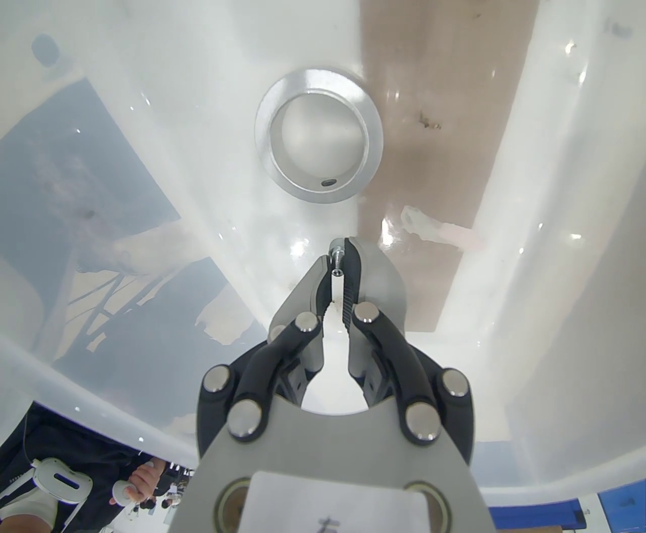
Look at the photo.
Estimate how far from the lens the small silver screw seen at (337, 258) is. No need to be exact. Reply in plain English. -> I'd say 13 cm.
What distance separates the spot at (319, 72) from the camera? No need to be exact. Reply in plain English. -> Its depth is about 8 cm.
Estimate the camera's range to the spot at (278, 13). No need to be exact. Reply in plain English. -> About 8 cm.
Tell me the distance from the viewpoint to the spot at (506, 274). No need to be exact. Reply in plain English. -> 15 cm or so.
From where this photo was taken, how far away is the spot at (383, 213)? No need to be exact. Reply in plain English. -> Depth: 12 cm.
Is the gap between the camera and the spot at (192, 38) smaller than 5.6 cm? -> no
Check whether the distance from the camera to the spot at (312, 210) exceeds 8 cm. -> yes
